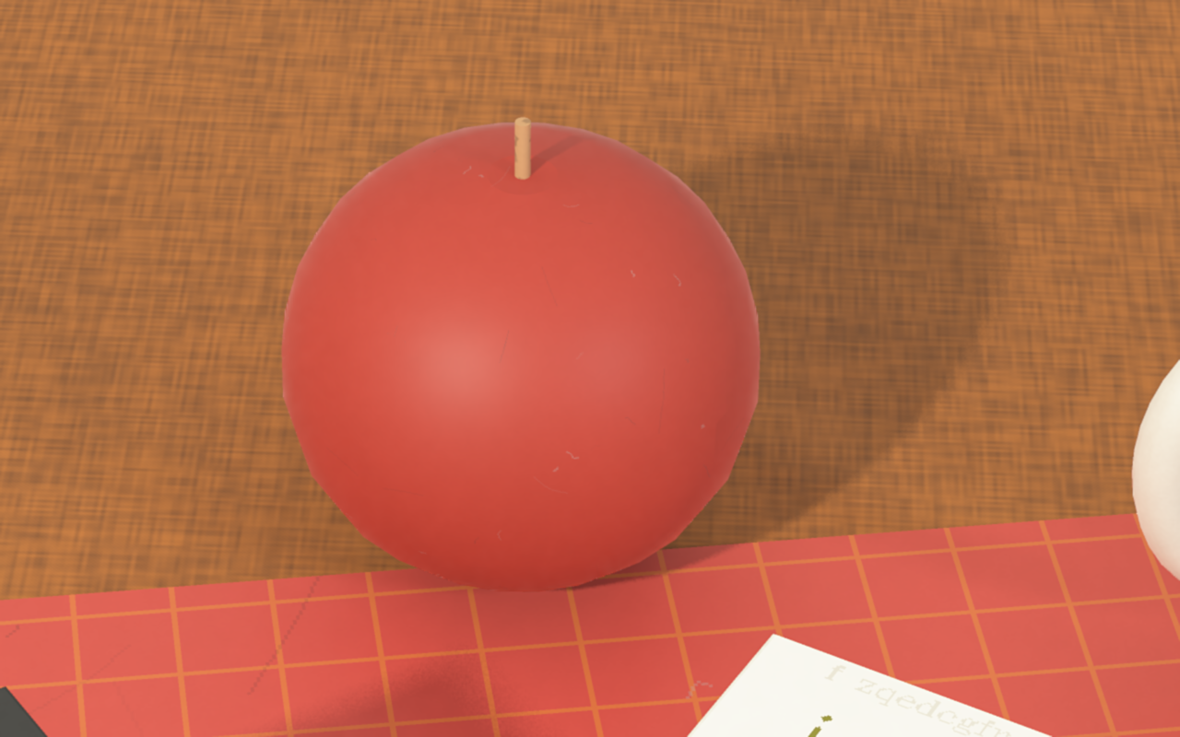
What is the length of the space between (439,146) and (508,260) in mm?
34

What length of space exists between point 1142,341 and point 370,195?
0.528 feet

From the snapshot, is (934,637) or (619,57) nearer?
(934,637)

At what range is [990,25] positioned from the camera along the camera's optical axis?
0.937 meters

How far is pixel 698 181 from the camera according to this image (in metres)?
0.892

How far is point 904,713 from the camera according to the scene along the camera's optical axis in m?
0.593

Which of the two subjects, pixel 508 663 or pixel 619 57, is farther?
pixel 619 57

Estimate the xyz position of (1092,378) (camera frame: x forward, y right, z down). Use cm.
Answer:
(84.5, 8.9, 0.2)

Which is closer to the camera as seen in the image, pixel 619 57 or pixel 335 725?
pixel 335 725

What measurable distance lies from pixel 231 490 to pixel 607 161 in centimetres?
9.6

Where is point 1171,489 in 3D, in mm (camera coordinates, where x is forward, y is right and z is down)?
(742, 90, 19)

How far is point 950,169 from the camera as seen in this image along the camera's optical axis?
89.6 centimetres

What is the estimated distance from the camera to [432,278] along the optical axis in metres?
0.750

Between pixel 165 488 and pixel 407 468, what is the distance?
0.250 feet

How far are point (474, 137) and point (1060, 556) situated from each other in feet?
0.403

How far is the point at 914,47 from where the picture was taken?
0.930 meters

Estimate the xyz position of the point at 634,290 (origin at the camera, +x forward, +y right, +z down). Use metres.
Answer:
(0.751, 0.007, -0.012)

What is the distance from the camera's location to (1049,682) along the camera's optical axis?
0.776 metres

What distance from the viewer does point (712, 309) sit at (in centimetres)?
76.1

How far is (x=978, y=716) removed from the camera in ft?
1.946

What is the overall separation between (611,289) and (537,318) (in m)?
0.013
